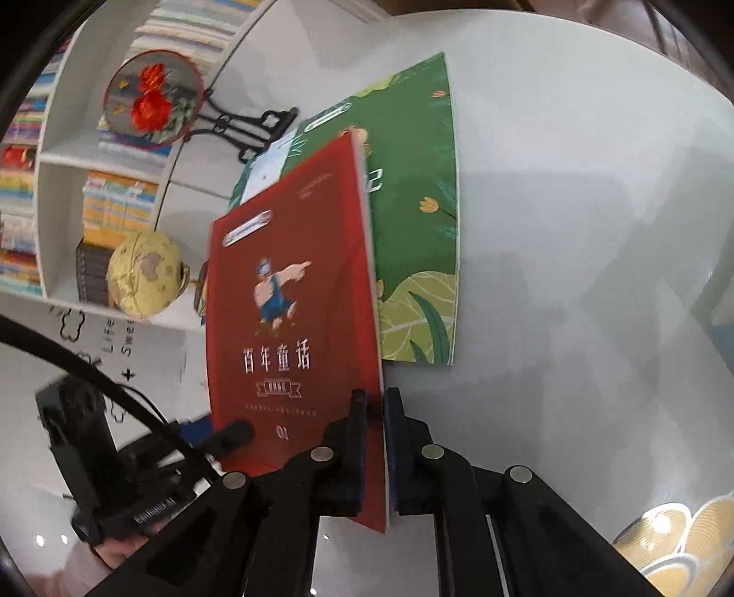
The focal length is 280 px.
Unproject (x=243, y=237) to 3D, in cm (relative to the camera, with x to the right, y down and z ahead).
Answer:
(-9.9, -6.9, 19.8)

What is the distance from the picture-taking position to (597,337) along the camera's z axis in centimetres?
6.7

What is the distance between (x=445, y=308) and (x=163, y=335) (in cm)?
229.6

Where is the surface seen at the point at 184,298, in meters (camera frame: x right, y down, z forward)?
(-0.546, -0.078, 0.698)

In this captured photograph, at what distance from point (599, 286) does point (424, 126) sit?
0.394 feet

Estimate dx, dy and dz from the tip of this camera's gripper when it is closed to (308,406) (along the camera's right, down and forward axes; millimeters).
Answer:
(-35, 7, 18)

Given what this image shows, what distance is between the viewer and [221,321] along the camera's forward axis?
20.7cm

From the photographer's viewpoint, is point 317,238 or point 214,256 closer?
point 317,238

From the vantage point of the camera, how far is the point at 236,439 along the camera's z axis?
173mm

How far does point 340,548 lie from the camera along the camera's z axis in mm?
131

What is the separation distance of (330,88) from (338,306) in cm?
34.7

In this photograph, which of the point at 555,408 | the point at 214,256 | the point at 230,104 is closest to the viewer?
the point at 555,408

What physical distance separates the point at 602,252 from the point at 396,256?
0.086 metres

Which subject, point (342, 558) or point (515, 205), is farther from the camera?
point (342, 558)

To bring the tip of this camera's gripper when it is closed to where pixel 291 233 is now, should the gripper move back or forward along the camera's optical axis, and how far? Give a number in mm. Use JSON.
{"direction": "forward", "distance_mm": 34}

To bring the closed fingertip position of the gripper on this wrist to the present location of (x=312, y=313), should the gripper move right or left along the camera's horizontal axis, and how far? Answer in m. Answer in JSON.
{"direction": "left", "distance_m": 0.031}

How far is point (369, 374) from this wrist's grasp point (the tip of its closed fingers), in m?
0.017

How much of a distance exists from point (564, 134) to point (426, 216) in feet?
0.249

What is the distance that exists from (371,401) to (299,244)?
98 millimetres

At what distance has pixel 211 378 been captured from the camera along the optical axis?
21.3 cm

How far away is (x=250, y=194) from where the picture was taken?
0.260m

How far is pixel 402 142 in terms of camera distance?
0.133 metres

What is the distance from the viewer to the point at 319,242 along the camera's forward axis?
0.482 feet

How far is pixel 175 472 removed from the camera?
132 mm

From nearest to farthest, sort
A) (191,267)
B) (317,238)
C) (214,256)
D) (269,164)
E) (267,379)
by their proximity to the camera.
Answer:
(317,238) → (267,379) → (214,256) → (269,164) → (191,267)

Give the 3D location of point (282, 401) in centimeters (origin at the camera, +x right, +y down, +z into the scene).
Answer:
(-5.3, 4.6, 16.2)
